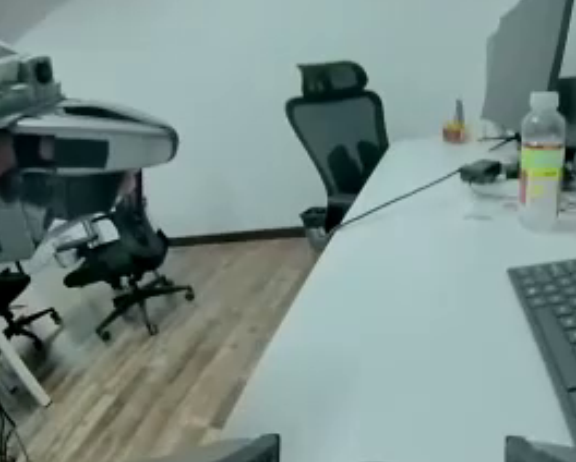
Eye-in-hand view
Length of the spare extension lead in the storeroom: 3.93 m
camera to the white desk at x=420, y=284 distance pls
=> 35.5 centimetres
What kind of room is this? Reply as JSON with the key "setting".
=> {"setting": "office"}
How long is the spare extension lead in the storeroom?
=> The spare extension lead is 3.93 m long.
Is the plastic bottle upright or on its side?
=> Standing upright
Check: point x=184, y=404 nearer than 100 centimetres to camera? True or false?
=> false
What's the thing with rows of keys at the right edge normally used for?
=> It's used for typing into a computer.
